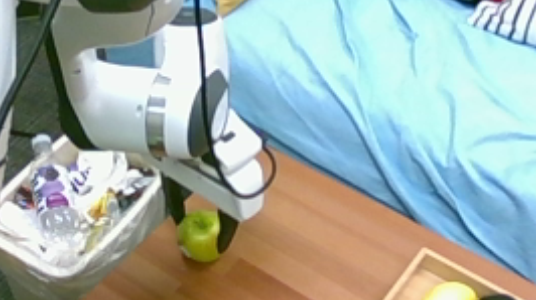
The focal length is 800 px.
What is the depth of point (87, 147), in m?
0.89
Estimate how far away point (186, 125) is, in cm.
83.7
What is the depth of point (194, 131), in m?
0.84
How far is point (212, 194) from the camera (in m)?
1.01
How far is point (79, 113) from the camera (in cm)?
84.9
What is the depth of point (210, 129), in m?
0.85
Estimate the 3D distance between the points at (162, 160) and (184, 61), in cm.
23.4
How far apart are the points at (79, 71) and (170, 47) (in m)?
0.13
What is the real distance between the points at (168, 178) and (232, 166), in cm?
17.1
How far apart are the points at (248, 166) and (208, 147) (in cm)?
11.8
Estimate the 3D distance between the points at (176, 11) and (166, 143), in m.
0.22
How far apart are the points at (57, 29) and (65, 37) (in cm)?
1.0
